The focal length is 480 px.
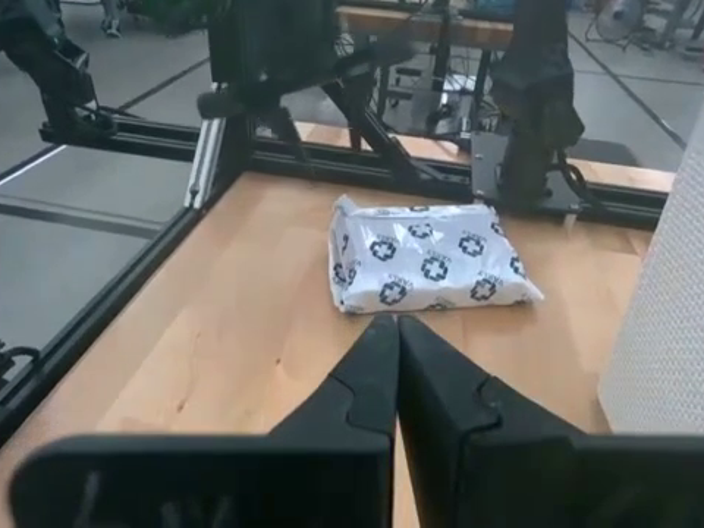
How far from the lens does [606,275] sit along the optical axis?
18.78 inches

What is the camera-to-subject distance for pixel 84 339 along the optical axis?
36.4 centimetres

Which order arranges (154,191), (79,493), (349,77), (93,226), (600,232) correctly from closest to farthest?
1. (79,493)
2. (349,77)
3. (600,232)
4. (93,226)
5. (154,191)

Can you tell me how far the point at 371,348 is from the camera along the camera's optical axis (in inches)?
3.35

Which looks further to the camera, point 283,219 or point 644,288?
point 283,219

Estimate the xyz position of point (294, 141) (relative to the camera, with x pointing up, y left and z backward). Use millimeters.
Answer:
(107, 50, -411)

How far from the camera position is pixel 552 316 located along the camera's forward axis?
1.382 feet

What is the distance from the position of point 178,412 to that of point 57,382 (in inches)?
3.86

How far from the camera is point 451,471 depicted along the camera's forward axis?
67 millimetres

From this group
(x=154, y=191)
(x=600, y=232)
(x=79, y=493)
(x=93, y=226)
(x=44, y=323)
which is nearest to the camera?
(x=79, y=493)

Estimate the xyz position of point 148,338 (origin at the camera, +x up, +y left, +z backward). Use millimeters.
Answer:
(-58, 160, -372)

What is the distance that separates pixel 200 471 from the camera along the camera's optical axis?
0.033 m

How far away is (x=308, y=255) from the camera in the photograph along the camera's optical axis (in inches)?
18.60

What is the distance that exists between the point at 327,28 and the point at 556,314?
31.0 cm

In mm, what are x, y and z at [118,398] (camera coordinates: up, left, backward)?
(-93, 162, -325)

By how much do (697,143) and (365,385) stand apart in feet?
0.847

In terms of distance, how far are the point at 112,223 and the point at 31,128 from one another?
135.0cm

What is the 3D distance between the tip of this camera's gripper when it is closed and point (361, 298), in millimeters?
284

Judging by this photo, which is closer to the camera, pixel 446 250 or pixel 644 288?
pixel 644 288

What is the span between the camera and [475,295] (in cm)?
41.0

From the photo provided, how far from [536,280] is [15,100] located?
151.59 inches

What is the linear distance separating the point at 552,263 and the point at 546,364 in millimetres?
149

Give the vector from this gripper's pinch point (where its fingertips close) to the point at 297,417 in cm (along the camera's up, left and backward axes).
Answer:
(-0.2, 1.8, 4.7)

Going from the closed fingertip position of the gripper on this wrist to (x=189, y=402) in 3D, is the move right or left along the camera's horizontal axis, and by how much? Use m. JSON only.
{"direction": "left", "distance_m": 0.123}

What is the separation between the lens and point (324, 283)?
17.32 inches

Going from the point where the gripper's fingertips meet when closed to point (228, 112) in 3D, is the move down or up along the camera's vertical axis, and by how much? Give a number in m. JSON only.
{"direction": "up", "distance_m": 0.142}

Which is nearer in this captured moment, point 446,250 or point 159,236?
point 446,250
